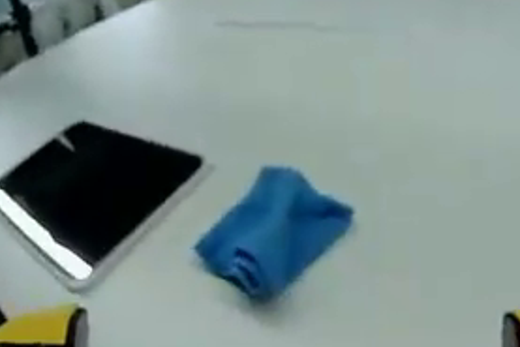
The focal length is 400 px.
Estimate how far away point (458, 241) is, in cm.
23.1
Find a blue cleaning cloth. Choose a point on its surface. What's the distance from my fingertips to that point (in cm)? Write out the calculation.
Where the fingertips would meet: at (306, 299), depth ≈ 12.8 cm
Blue cleaning cloth: at (275, 233), depth ≈ 22.3 cm
Ahead = object depth − fingertip depth = 22.3 − 12.8 = 9.5 cm
Right of the fingertips ≈ -1.1 cm
Down from the fingertips ≈ 0.0 cm
Straight-line distance = √(ahead² + right² + down²) = √(9.5² + (-1.1)² + 0.0²) = 9.6 cm
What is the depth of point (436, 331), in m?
0.182
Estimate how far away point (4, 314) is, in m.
0.220
